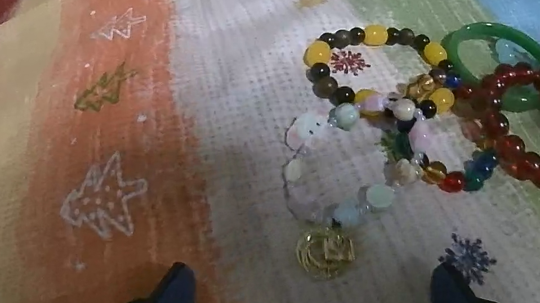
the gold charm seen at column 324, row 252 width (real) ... 0.02 metres
